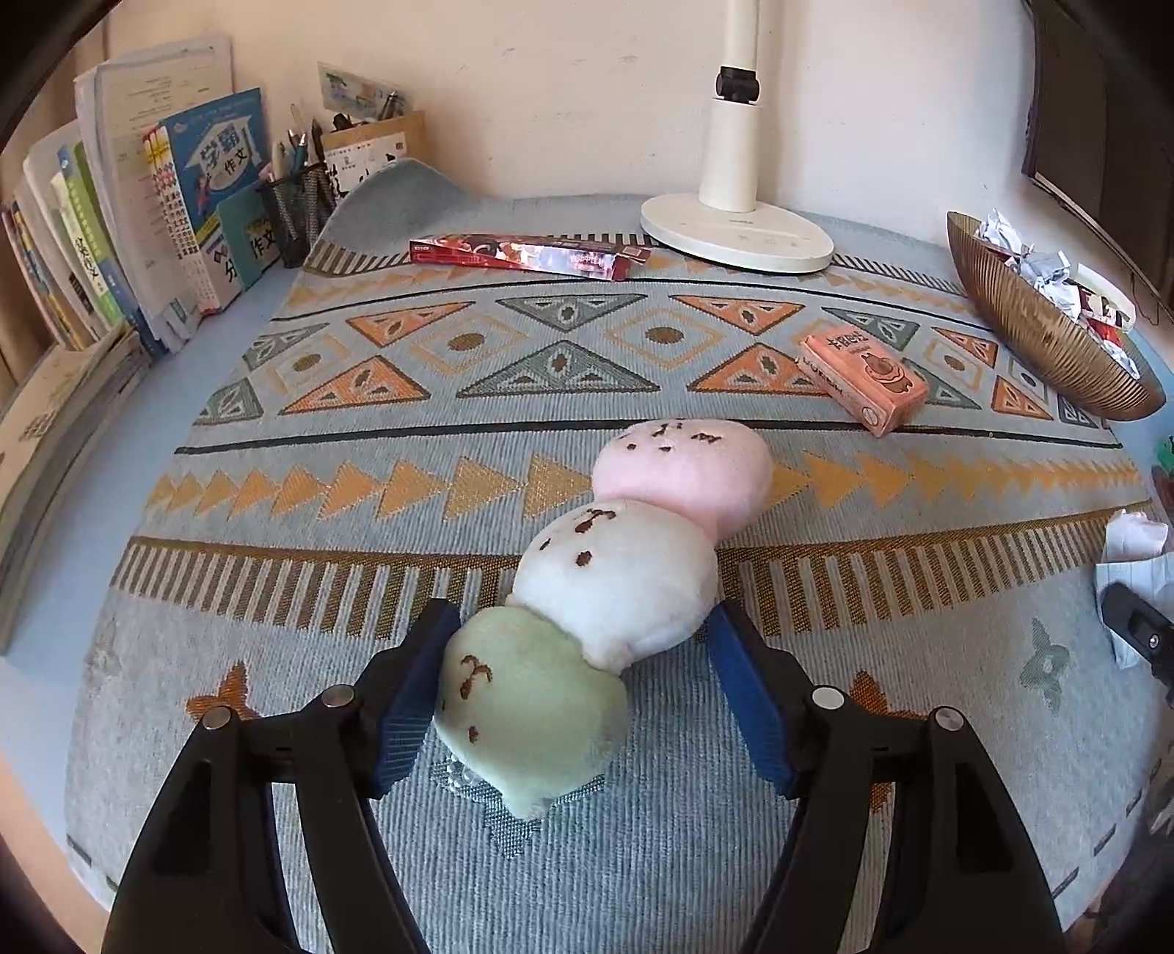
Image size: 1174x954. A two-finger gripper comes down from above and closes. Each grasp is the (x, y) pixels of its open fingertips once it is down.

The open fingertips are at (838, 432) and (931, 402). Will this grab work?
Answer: Yes

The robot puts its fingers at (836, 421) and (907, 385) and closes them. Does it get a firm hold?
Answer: Yes

